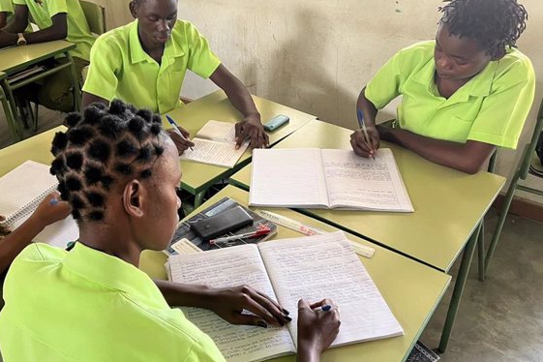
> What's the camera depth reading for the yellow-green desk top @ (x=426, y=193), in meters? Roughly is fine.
1.6
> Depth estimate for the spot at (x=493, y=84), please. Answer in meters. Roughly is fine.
1.7
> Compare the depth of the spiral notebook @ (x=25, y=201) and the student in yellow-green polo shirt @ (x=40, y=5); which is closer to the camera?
spiral notebook
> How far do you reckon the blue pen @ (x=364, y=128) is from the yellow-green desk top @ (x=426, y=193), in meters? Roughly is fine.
0.3
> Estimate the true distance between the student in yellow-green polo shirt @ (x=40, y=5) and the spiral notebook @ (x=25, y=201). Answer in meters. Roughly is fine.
1.7
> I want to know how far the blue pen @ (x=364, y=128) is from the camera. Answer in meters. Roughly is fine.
1.8
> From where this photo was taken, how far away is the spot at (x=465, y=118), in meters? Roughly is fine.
1.7
